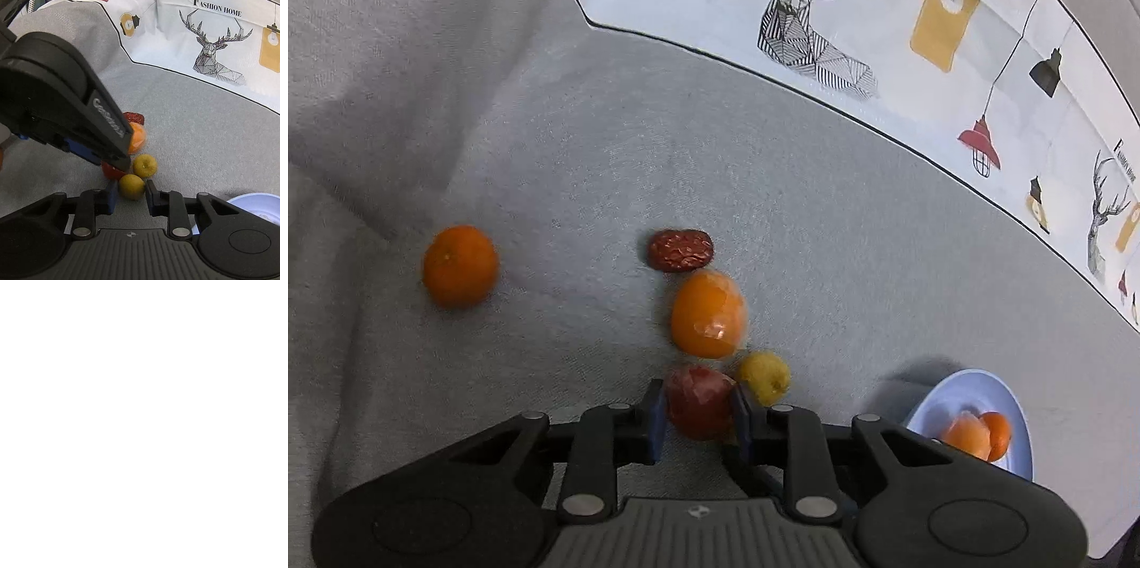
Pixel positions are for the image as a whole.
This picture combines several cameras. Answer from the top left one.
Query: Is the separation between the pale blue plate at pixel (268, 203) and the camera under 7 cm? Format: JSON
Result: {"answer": false}
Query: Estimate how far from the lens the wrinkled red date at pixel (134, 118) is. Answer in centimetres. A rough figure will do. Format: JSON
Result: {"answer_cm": 23}
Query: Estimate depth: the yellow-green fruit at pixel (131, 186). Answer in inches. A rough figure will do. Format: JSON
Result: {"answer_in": 6}
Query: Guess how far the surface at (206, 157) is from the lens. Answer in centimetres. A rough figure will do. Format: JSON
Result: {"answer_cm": 20}
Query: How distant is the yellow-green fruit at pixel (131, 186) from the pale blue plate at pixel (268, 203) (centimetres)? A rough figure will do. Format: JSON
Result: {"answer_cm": 15}
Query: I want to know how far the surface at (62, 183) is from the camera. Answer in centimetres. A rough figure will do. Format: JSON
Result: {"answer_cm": 19}
